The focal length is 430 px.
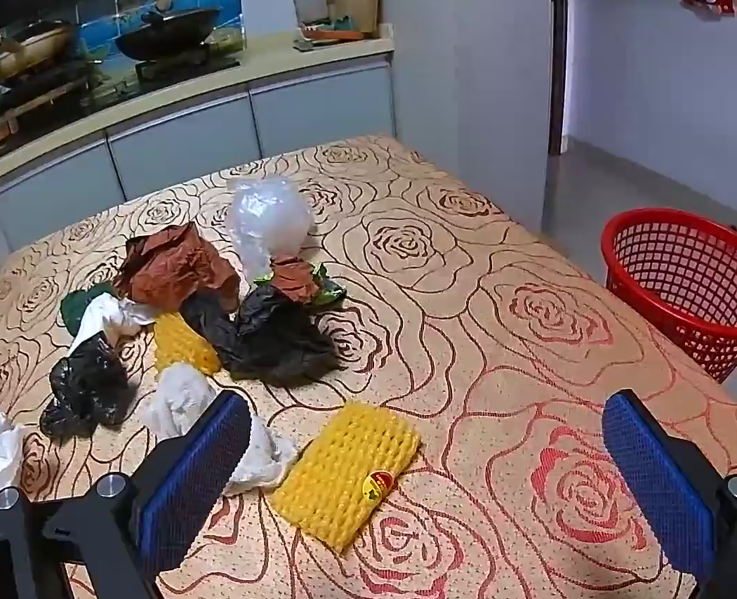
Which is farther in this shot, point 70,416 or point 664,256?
point 664,256

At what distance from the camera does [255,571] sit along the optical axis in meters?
0.18

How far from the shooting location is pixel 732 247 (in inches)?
13.65

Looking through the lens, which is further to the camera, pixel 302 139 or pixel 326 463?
pixel 302 139

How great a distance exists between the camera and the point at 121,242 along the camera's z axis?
0.47 m

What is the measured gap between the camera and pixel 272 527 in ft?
0.64

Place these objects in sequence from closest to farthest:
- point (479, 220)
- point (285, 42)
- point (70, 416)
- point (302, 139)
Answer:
point (70, 416), point (479, 220), point (302, 139), point (285, 42)

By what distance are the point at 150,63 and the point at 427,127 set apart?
827 millimetres

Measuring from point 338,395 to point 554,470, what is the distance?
0.436ft

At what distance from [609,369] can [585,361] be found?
0.02 meters

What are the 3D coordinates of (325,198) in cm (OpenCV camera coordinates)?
(-5.0, -11.3, 47.9)

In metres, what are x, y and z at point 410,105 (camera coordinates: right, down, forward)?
(0.100, -0.498, 1.034)

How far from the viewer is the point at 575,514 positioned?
17.6 centimetres

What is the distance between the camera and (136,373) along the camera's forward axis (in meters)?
0.29

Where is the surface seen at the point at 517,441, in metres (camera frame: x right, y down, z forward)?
(0.079, 0.078, 0.216)

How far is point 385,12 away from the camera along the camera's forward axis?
3.113 ft

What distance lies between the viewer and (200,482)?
8.5cm

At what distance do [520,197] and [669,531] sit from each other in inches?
45.73

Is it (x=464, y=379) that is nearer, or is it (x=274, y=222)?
(x=464, y=379)

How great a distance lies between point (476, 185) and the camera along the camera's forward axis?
3.371 feet

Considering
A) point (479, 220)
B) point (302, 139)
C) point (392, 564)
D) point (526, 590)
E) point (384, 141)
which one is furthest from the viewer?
point (302, 139)

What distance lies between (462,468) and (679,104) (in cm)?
210.3

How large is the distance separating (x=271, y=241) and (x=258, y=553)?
0.23 meters
